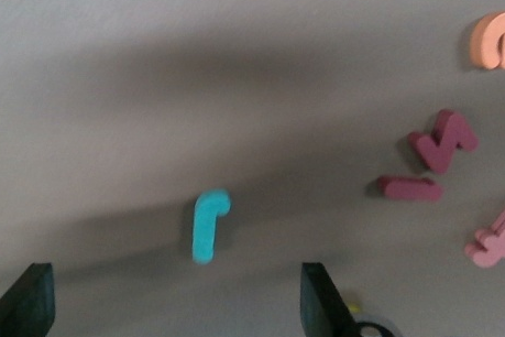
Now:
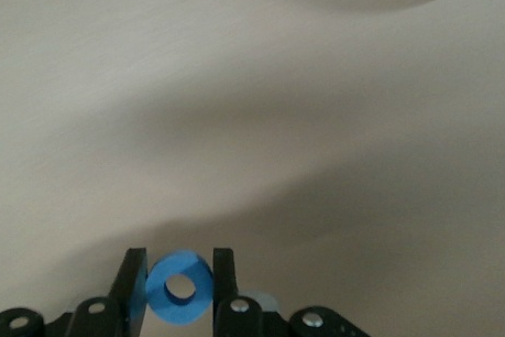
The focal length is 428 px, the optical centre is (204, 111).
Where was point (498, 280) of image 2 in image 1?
[366, 0]
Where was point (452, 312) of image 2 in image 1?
[313, 29]
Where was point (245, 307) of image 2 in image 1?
on the gripper
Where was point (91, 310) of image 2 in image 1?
on the gripper
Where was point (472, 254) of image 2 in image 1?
out of view
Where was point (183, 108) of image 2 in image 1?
out of view
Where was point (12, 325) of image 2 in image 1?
on the gripper
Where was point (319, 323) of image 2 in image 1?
on the gripper
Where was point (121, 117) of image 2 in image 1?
out of view
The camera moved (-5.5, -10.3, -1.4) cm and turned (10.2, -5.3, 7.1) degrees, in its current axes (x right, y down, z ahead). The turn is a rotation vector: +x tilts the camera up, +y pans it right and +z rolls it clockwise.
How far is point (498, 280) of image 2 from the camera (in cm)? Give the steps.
Same point in image 1: (366, 0)
Lens distortion: small
Corrected for the turn = (366, 0) rotated by (-10.2, 5.3, -7.1) degrees = (396, 54)
Parallax in y = 54 − 280 = -226 px
Pixels from centre = 54 − 111 = -57 px
Depth = (focal length × move down − pixels from centre × move ahead) ÷ parallax = (428 × (-10.3) − (-57) × (-1.4)) ÷ (-226) = (-4408.4 − 79.8) ÷ (-226) = -4488.2 ÷ (-226) = 19.9 cm
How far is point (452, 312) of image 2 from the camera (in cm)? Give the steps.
Same point in image 1: (313, 29)
Lens distortion: small
Corrected for the turn = (313, 29) rotated by (-10.2, 5.3, -7.1) degrees = (347, 90)
Parallax in y = 90 − 312 = -222 px
Pixels from centre = 90 − 111 = -21 px
Depth = (focal length × move down − pixels from centre × move ahead) ÷ parallax = (428 × (-10.3) − (-21) × (-1.4)) ÷ (-222) = (-4408.4 − 29.4) ÷ (-222) = -4437.8 ÷ (-222) = 20.0 cm
